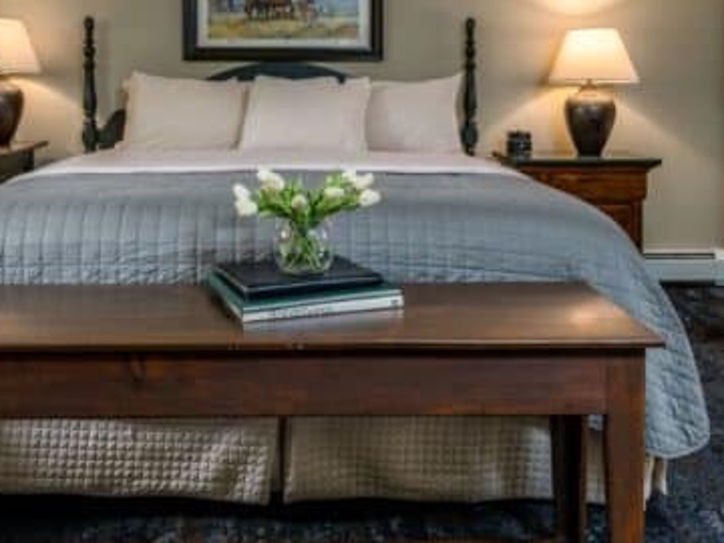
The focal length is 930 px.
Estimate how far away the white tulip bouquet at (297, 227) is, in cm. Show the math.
Edge pixels: (232, 199), (381, 199)
Real size ≈ 29.1 cm
Size in the image = 381 − 232 = 149 px
Distance from the camera = focal length × real size ÷ size in the image = 930 × 29.1 ÷ 149 = 181.6 cm
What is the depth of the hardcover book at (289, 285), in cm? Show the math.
Edge pixels: (223, 282), (374, 270)
Real size ≈ 27.8 cm
Size in the image = √((374 − 223)² + (282 − 270)²) = 151 px
Distance from the camera = focal length × real size ÷ size in the image = 930 × 27.8 ÷ 151 = 171.2 cm
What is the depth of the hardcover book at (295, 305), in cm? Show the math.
Edge pixels: (210, 291), (404, 303)
Real size ≈ 34.7 cm
Size in the image = √((404 − 210)² + (303 − 291)²) = 194 px
Distance from the camera = focal length × real size ÷ size in the image = 930 × 34.7 ÷ 194 = 166.3 cm
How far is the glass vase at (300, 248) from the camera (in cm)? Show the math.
Edge pixels: (274, 252), (333, 252)
Real size ≈ 11.5 cm
Size in the image = 333 − 274 = 59 px
Distance from the camera = focal length × real size ÷ size in the image = 930 × 11.5 ÷ 59 = 181.3 cm
